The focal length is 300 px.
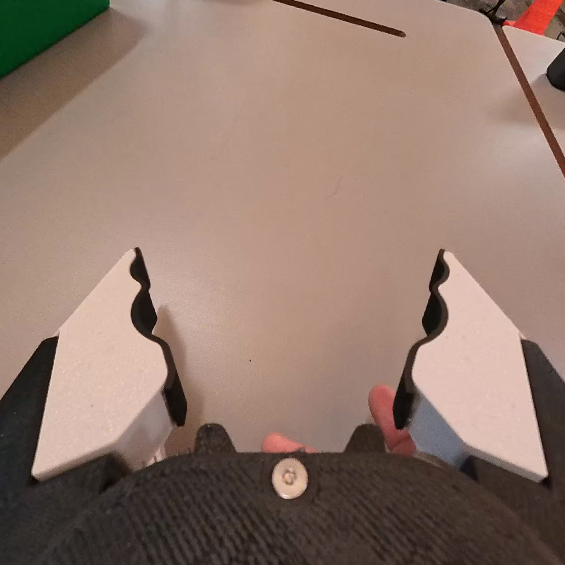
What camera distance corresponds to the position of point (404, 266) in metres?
0.209

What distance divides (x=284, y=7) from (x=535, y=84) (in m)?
0.351

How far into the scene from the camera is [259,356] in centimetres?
16.6

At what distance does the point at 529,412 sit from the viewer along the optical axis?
0.064 m

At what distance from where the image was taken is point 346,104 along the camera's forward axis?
0.948 feet

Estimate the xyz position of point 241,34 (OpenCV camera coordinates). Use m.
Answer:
(-0.044, -0.271, 0.318)

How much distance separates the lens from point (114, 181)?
20.3cm

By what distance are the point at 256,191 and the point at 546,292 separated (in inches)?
8.84

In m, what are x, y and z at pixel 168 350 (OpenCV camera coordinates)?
(-0.029, 0.017, 0.079)

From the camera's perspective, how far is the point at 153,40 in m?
0.286

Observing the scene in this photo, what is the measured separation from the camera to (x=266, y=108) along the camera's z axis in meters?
0.266

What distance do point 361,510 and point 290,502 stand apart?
0.011 m

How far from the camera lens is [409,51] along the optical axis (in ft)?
1.196

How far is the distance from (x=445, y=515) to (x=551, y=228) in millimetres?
302

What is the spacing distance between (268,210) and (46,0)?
0.257 m

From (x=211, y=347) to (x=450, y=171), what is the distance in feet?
0.835

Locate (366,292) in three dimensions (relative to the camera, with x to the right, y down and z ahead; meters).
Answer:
(0.054, 0.006, 0.195)

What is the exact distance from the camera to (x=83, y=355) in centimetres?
7.7
